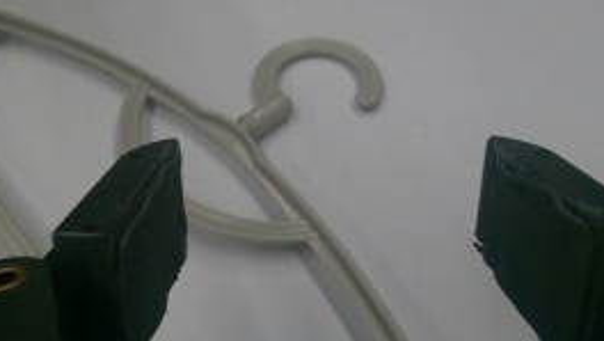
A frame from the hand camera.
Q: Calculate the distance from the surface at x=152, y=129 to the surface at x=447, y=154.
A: That's roughly 14.0 cm.
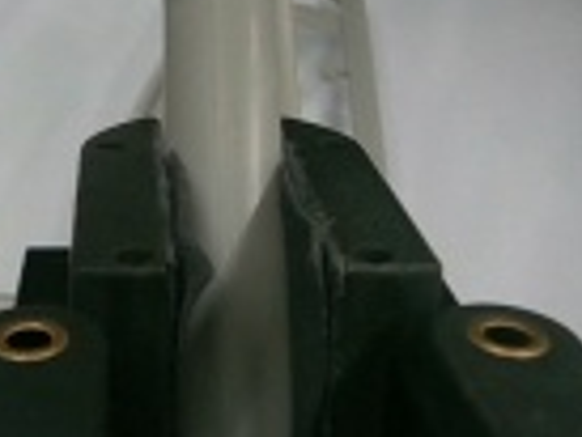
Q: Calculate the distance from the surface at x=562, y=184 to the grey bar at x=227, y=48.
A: That's roughly 29.9 cm.
